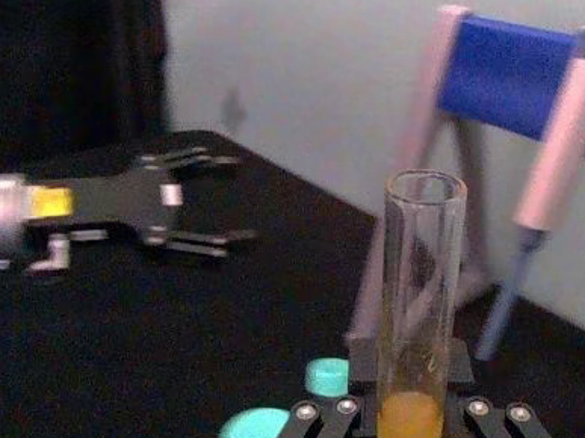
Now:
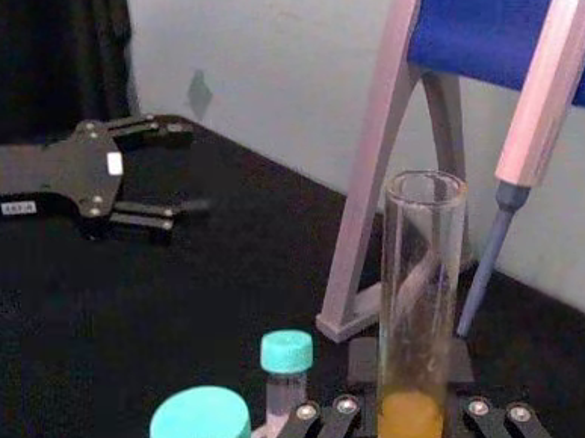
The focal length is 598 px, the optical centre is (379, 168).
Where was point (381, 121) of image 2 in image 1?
[414, 161]
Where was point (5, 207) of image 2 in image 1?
[75, 234]
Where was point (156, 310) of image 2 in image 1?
[203, 325]
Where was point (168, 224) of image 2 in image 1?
[219, 252]
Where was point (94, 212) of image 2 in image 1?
[155, 240]
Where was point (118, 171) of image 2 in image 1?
[175, 201]
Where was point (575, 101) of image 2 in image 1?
out of view
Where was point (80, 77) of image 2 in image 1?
[120, 94]
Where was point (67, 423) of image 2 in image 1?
[131, 428]
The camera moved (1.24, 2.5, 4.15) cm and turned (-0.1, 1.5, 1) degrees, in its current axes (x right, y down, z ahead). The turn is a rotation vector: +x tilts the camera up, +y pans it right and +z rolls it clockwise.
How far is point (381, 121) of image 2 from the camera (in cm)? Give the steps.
In image 1: (414, 161)
Lens distortion: small
With the camera's turn undone = (414, 161) rotated by (0.1, -1.5, -1) degrees = (398, 159)
Parallax in y = 159 - 121 = 38 px
Pixels from centre = 159 - 168 = -9 px
Depth = (focal length * move down - pixels from centre * move ahead) / parallax = (598 * 2.5 - (-9) * 4.15) / 38 = (1495 - (-37.35)) / 38 = 1532.35 / 38 = 40.3 cm
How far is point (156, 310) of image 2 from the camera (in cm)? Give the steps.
In image 1: (203, 325)
Lens distortion: small
With the camera's turn undone = (203, 325) rotated by (0.1, -1.5, -1) degrees = (189, 328)
Parallax in x = 189 - 156 = 33 px
Pixels from centre = 189 - 379 = -190 px
Depth = (focal length * move right - pixels from centre * move ahead) / parallax = (598 * 1.24 - (-190) * 4.15) / 33 = (741.52 - (-788.5)) / 33 = 1530.02 / 33 = 46.4 cm
